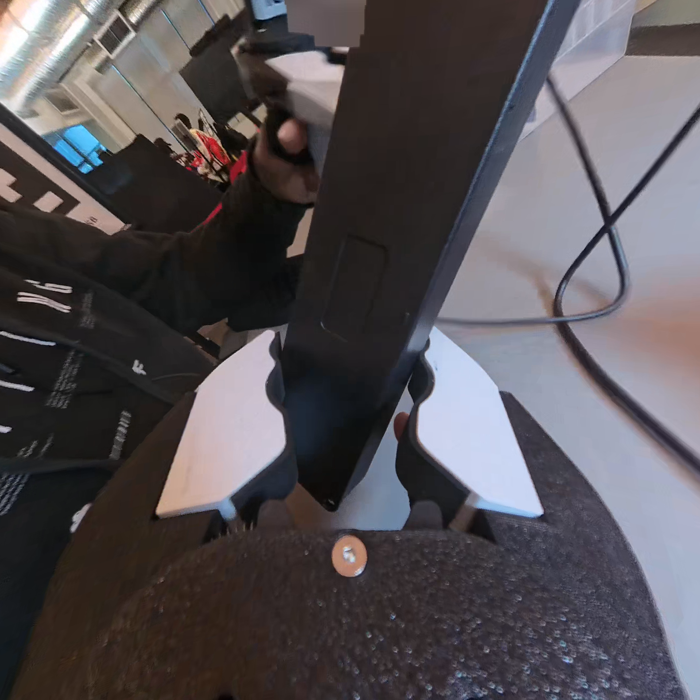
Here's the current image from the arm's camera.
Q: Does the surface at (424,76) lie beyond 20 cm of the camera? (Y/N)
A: N
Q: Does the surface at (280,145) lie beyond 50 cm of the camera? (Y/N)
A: N
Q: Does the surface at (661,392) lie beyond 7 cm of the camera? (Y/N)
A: Y
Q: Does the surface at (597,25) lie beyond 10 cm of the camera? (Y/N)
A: Y
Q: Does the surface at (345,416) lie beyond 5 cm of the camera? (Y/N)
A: Y
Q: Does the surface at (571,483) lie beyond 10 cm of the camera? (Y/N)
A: N
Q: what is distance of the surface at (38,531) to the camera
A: It's 19.3 cm away.
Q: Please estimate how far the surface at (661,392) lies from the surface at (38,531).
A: approx 37.7 cm
